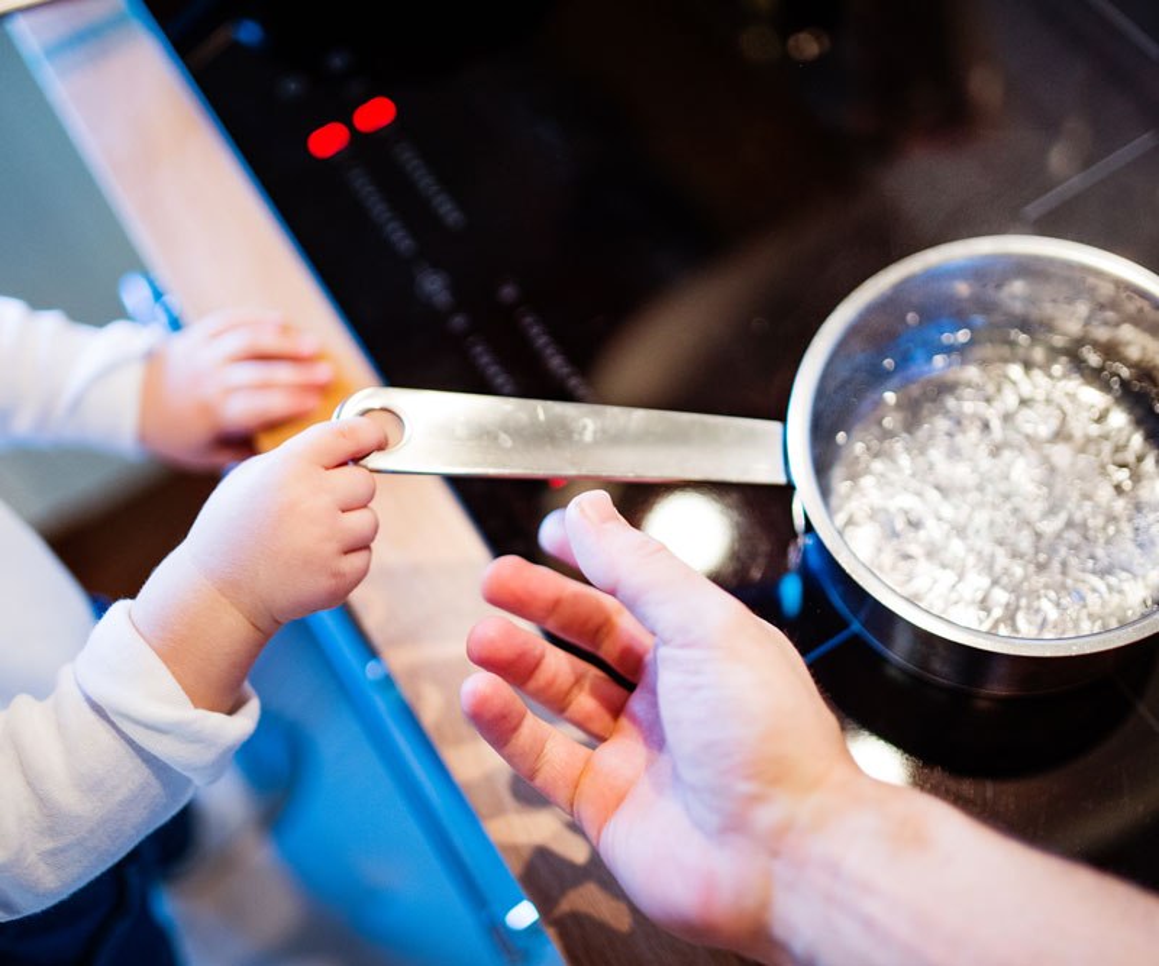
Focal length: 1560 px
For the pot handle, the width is 2.5 centimetres.
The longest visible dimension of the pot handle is 15.3 centimetres.
